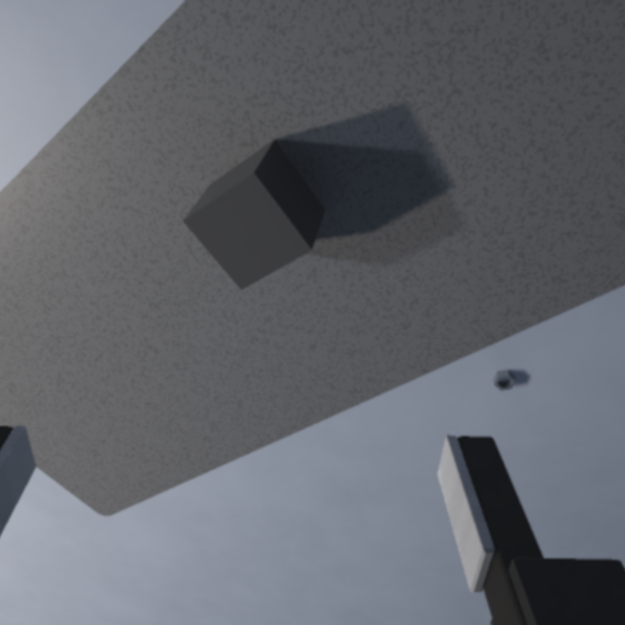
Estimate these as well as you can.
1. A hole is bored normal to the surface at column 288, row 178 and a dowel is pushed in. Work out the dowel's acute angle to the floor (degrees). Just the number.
0
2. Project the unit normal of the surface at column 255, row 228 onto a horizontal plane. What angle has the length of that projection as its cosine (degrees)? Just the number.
90
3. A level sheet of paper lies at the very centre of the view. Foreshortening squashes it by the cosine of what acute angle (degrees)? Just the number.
36
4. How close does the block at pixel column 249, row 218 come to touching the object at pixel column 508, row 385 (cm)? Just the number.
12.6
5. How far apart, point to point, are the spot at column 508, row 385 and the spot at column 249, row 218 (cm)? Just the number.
16.6
